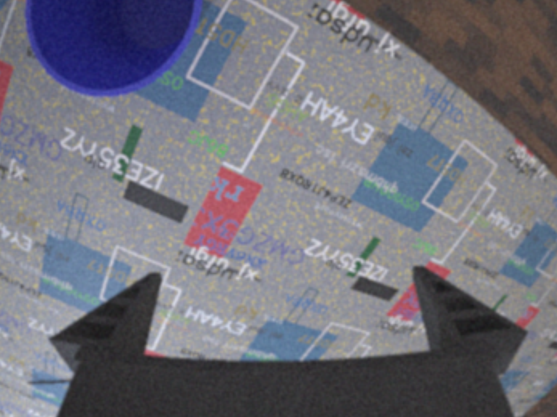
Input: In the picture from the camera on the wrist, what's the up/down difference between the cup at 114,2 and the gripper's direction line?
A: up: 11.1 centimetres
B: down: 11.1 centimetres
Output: A
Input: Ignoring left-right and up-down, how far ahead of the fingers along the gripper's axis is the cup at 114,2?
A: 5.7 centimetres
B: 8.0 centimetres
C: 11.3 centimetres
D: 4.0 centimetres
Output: C
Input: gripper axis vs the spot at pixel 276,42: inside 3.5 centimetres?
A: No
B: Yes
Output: A
